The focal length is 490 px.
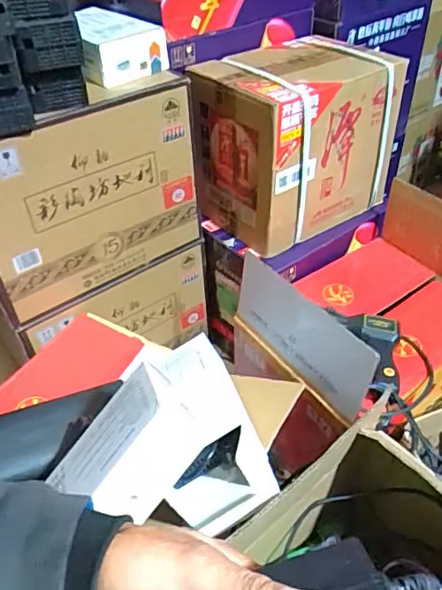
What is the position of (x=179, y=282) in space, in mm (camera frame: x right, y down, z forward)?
(-85, -27, 1002)

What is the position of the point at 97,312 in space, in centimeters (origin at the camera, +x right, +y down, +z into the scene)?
(-22.4, 3.1, 89.9)

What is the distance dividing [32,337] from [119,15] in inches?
22.29

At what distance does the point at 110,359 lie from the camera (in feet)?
2.653

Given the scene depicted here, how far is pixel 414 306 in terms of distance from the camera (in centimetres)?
88.3

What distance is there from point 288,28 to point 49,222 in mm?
564

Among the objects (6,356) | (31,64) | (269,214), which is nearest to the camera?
(31,64)

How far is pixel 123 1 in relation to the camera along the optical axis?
0.812 m

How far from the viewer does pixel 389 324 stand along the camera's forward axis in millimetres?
789

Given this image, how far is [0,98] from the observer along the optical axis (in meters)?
0.597

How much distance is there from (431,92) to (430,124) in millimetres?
108

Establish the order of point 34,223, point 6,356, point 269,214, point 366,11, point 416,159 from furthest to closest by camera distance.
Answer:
point 416,159, point 6,356, point 366,11, point 269,214, point 34,223

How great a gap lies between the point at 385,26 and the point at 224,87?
1.524 feet

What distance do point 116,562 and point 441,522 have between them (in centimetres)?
54.1

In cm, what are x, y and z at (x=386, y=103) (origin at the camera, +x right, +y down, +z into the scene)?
(28.8, -33.3, 84.1)

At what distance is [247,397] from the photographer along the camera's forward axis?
0.691 meters

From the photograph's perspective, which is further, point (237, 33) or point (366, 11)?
point (366, 11)

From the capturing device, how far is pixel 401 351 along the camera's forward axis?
79.2 centimetres

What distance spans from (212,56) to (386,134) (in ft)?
1.138

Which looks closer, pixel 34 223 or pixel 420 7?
pixel 34 223

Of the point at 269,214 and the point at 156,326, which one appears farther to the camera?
the point at 156,326

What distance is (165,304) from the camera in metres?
1.006

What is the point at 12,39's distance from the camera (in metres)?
0.569
